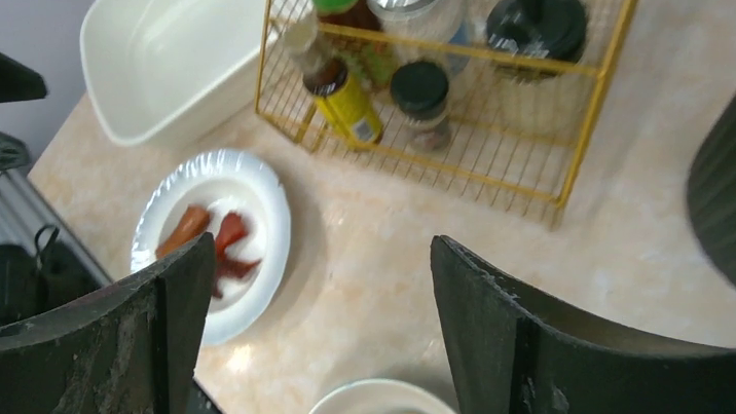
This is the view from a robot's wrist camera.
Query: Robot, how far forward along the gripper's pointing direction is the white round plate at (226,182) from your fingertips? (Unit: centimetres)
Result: Approximately 24.2 centimetres.
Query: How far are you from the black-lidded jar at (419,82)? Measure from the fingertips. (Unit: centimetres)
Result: Approximately 19.6 centimetres.
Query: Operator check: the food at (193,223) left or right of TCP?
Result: Left.
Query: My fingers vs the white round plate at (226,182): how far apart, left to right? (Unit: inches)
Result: 4.6 inches left.
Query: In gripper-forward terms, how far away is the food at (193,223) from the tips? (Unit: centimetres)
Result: Approximately 20.6 centimetres.
